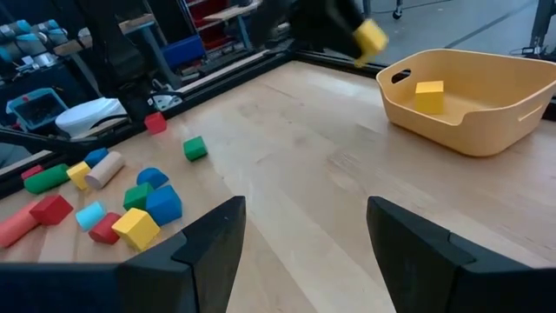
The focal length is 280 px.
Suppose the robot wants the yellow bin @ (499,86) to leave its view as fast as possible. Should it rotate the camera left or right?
Left
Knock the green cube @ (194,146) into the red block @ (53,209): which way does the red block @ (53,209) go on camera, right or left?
Left
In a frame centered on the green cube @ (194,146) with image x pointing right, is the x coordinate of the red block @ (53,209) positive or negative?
Negative
